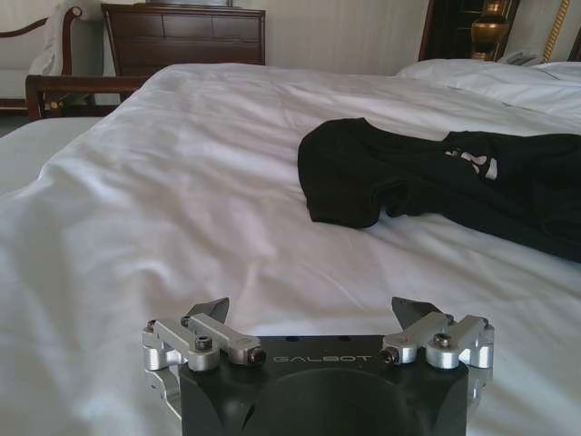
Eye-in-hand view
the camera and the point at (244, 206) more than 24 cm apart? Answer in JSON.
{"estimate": true}
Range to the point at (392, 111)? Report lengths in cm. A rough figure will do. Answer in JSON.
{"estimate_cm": 83}
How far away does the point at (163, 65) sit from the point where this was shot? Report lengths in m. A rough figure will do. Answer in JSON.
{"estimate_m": 2.75}
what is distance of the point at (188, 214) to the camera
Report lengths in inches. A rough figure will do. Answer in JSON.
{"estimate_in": 15}
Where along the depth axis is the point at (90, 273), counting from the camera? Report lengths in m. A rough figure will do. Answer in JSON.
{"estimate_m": 0.29}
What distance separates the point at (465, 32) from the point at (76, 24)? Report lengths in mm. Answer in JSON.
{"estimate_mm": 3163}
